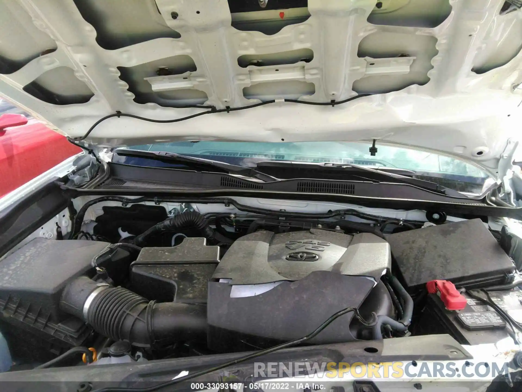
> How wide do my fingers need to spread to hold the black air intake hose at <133, 315>?
11.0 cm
> How long is it, the windshield?
132.5 cm
